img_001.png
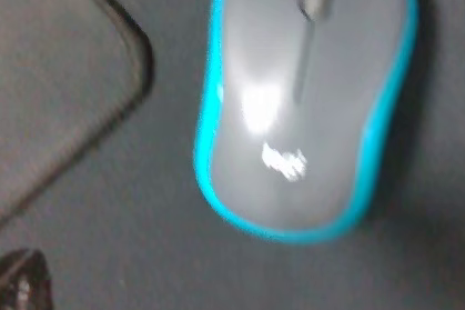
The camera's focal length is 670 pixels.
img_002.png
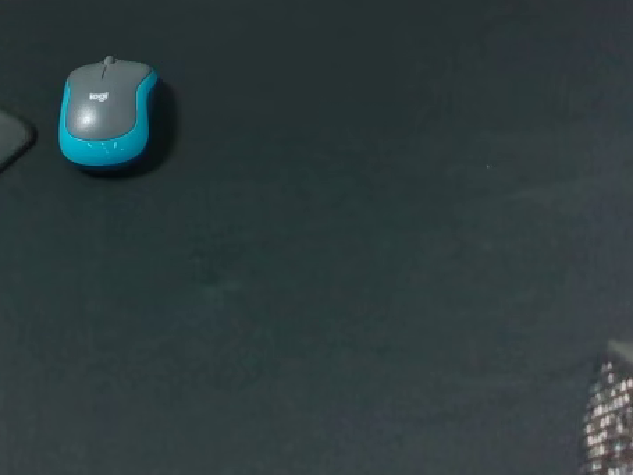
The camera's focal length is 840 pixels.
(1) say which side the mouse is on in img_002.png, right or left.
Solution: left
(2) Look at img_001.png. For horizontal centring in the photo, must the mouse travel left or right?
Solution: left
